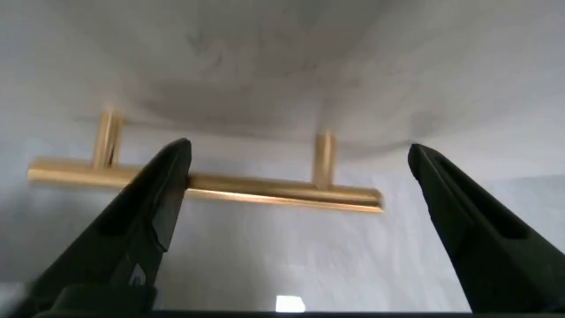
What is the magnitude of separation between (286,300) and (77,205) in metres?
0.397

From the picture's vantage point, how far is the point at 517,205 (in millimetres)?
544

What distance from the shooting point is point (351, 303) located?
50.3 cm

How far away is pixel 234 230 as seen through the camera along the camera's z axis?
50.5cm

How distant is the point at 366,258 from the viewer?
0.517 meters

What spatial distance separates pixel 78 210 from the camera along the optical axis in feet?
1.619

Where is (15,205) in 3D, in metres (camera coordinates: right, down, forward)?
(-0.453, 0.081, 0.488)

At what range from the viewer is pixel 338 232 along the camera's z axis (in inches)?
20.42

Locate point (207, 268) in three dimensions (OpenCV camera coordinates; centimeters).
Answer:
(-12.7, 18.8, 49.2)

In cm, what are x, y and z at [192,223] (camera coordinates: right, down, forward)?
(-15.4, 11.3, 50.1)

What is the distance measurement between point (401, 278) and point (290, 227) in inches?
8.70

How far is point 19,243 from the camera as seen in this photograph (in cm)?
47.8

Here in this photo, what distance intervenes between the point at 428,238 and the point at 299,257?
24.2 cm

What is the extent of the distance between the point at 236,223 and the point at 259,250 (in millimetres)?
61

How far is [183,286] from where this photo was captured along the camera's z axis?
1.596 feet

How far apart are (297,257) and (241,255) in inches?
3.82

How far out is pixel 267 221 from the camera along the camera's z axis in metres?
0.510
